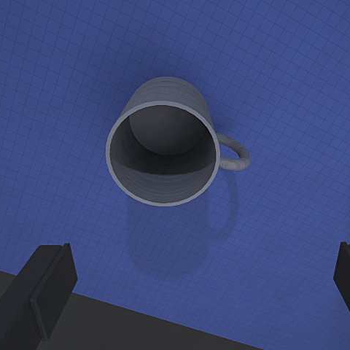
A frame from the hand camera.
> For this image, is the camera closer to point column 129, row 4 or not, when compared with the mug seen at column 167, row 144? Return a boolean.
True
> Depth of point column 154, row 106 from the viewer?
About 33.9 cm
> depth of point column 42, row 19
About 31.0 cm
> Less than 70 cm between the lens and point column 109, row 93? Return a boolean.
True
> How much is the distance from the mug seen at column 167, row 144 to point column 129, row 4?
About 14.0 cm
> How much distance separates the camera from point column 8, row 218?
About 40.6 cm
